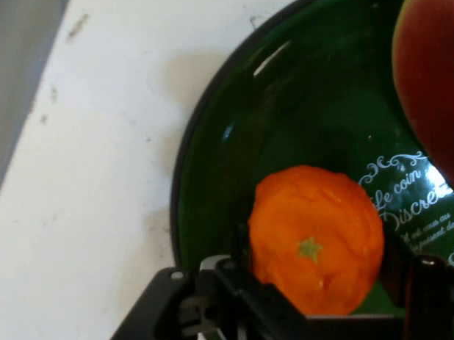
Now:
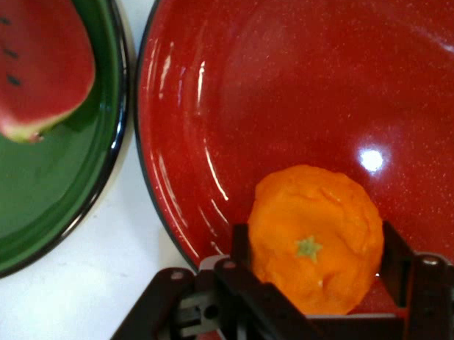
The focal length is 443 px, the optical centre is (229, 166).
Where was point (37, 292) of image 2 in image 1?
out of view
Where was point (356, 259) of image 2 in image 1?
moved
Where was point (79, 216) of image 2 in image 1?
out of view
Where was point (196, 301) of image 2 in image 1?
moved
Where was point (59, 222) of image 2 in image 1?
out of view
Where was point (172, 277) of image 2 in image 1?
on the gripper
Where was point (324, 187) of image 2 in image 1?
moved
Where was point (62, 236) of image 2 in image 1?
out of view
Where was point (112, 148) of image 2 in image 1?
out of view
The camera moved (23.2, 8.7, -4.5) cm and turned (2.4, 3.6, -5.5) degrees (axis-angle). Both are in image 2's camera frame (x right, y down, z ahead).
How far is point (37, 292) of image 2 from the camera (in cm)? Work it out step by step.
Same point in image 1: out of view, so can't triangulate
Depth by eye ≈ 27.4 cm
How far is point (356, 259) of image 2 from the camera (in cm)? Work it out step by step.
Same point in image 1: it moved, so can't triangulate
Depth by eye ≈ 15.9 cm
